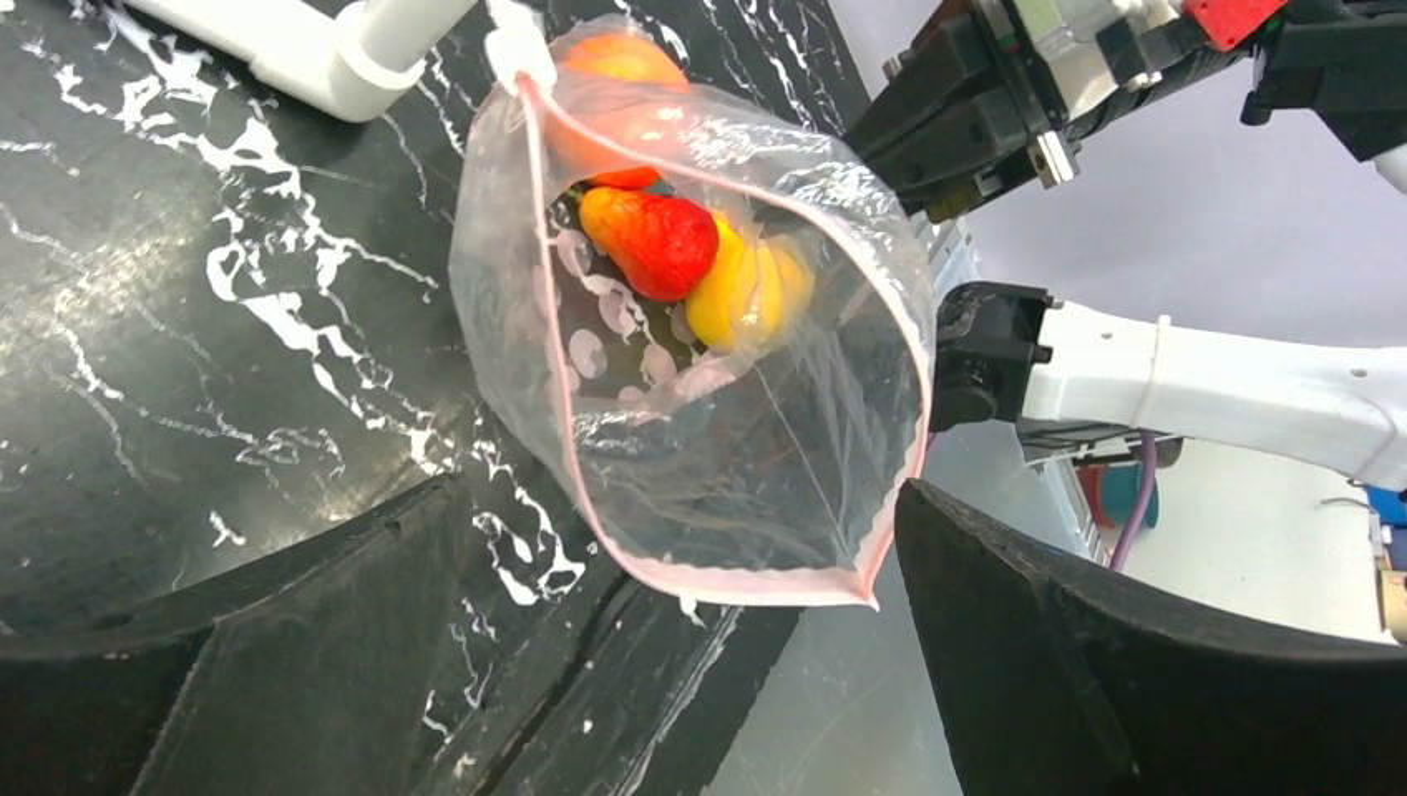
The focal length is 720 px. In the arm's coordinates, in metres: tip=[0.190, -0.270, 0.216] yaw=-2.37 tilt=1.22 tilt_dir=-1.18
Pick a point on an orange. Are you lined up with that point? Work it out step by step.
Orange: at (618, 57)
Spot straight below the gripper: (329, 511)
Error right in the image ≈ 0.095 m
Error up in the image ≈ 0.225 m
Image right, in the arm's axes = (cos(yaw), sin(yaw)) = (cos(-2.37), sin(-2.37)) = (-0.717, -0.697)
Image up, in the arm's axes = (-sin(yaw), cos(yaw)) = (0.697, -0.717)
Move = error right · image right + error up · image up = 0.095 · (-0.717, -0.697) + 0.225 · (0.697, -0.717) = (0.089, -0.228) m
New position = tip + move = (0.190, -0.270) + (0.089, -0.228) = (0.279, -0.498) m
Distance to move = √(0.089² + (-0.228)²) = 0.245 m
Lined up (within 0.02 m)? 0.245 ≥ 0.02, so no
